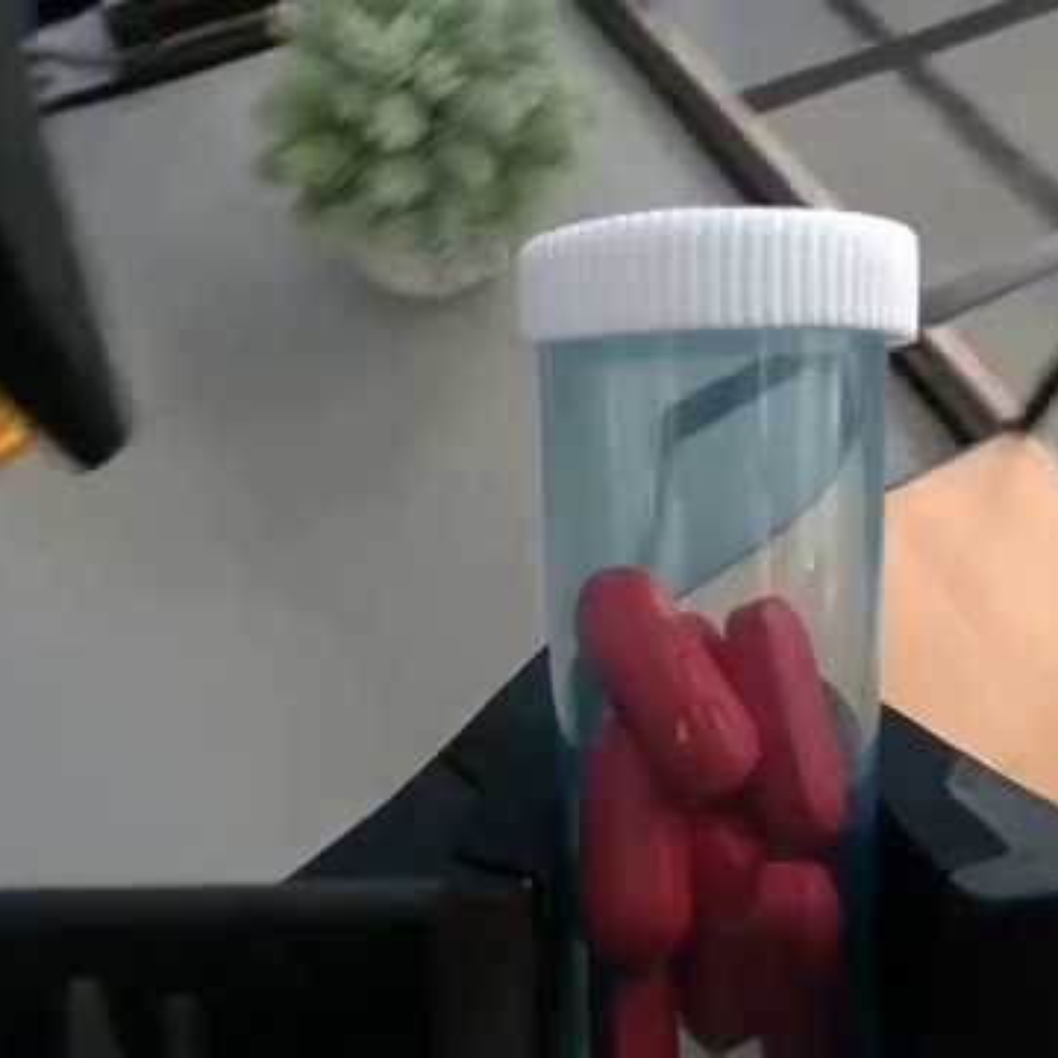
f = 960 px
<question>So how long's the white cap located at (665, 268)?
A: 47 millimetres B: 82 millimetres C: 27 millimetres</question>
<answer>C</answer>
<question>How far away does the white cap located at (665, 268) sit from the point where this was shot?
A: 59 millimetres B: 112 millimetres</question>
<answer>A</answer>
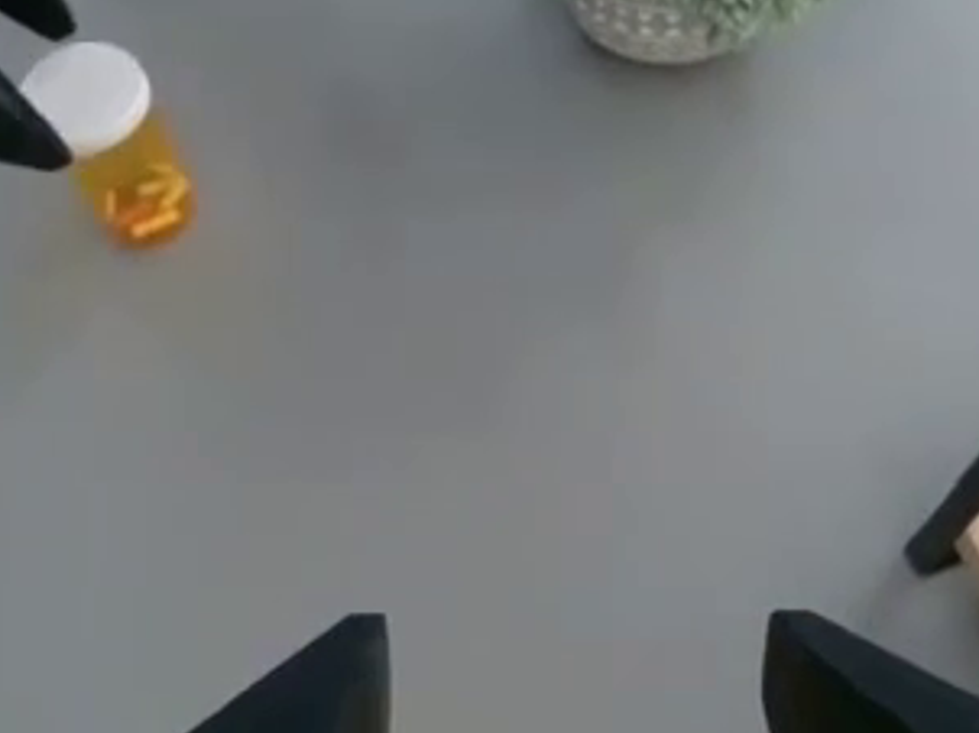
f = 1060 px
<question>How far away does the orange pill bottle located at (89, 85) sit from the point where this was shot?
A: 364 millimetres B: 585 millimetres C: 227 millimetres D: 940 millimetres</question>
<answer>A</answer>
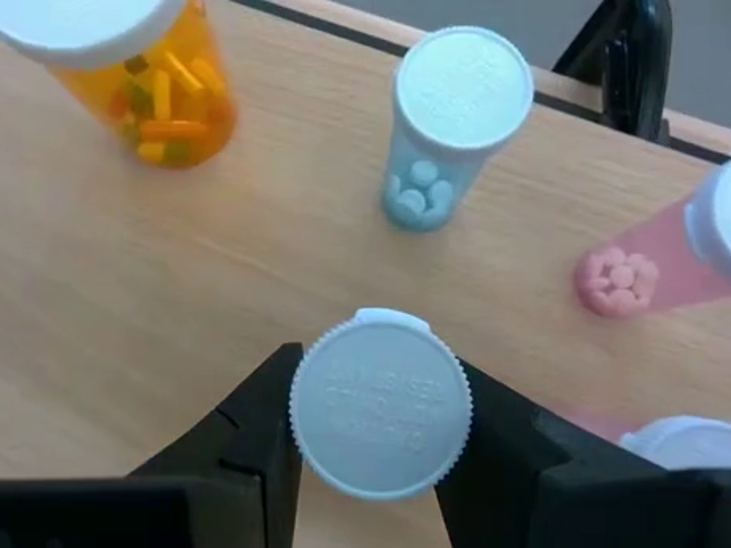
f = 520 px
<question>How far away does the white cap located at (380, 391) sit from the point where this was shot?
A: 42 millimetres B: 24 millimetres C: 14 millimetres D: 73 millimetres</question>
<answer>D</answer>
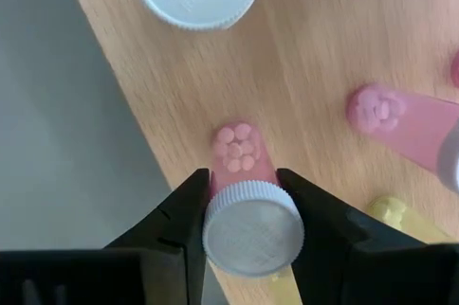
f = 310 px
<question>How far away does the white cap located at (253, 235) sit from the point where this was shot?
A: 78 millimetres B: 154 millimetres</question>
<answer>A</answer>
